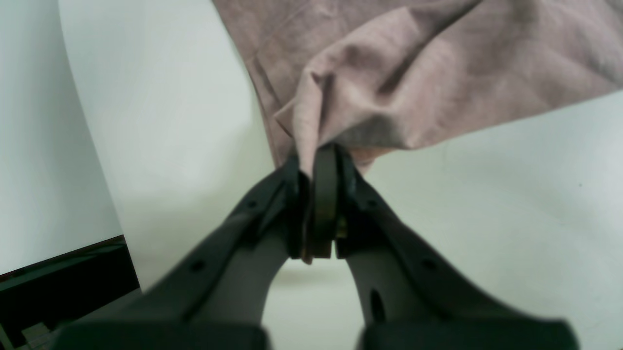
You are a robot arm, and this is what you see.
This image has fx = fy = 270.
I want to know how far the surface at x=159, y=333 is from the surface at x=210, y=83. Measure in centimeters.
21.9
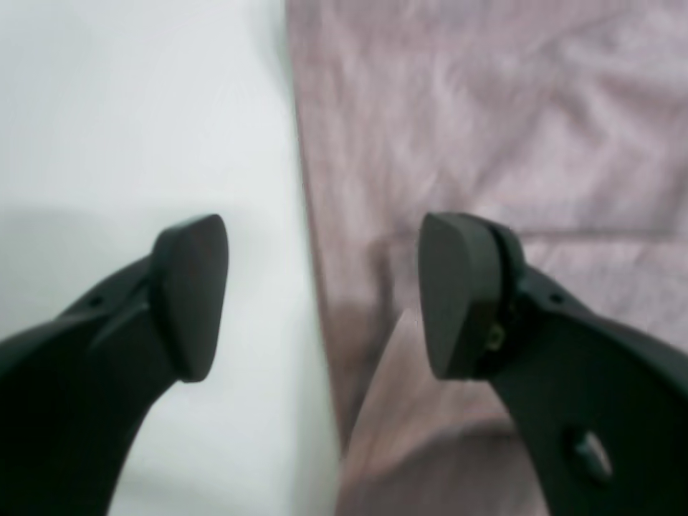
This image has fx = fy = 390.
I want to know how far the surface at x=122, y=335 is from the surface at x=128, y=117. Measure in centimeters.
14.8
